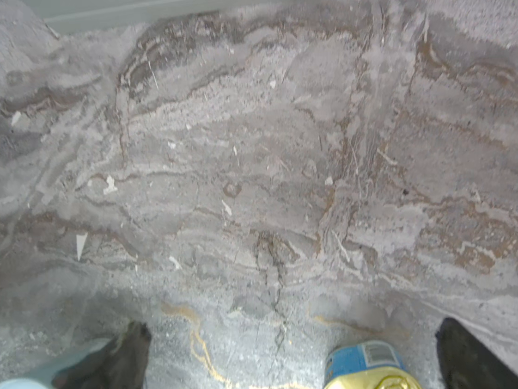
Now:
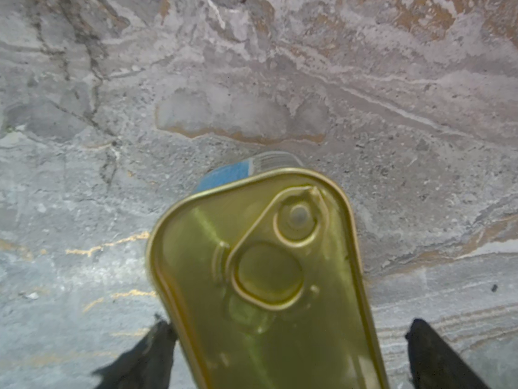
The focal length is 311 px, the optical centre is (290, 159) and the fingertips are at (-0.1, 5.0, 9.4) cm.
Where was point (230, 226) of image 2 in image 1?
out of view
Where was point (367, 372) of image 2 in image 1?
out of view
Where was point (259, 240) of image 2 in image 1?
out of view
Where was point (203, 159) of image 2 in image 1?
[333, 338]
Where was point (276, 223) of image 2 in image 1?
out of view
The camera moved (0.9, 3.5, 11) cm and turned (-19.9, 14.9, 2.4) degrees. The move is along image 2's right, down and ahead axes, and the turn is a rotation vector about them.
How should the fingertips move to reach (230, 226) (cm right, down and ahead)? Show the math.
In image 1: out of view, so can't triangulate
Estimated depth ≈ 8.2 cm
Right of the camera = (x - centre x) × depth / focal length = (230 - 290) × 8.2 / 311 = -1.6 cm
Down from the camera = (y - centre y) × depth / focal length = (226 - 159) × 8.2 / 311 = 1.8 cm
Offset = (right, down, depth) - fingertips = (-1.6, 1.8, 8.2) - (-0.1, 5.0, 9.4) = (-1.5, -3.2, -1.2) cm
Would the fingertips close on that exact spot? no
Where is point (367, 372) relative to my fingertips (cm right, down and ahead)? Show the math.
In image 1: out of view, so can't triangulate
Estimated depth ≈ 9.2 cm
Right of the camera ≈ 2.3 cm
Down from the camera ≈ 5.9 cm
Offset = (right, down, depth) - fingertips = (2.3, 5.9, 9.2) - (-0.1, 5.0, 9.4) = (2.4, 0.9, -0.2) cm
Would the fingertips close on that exact spot? maybe
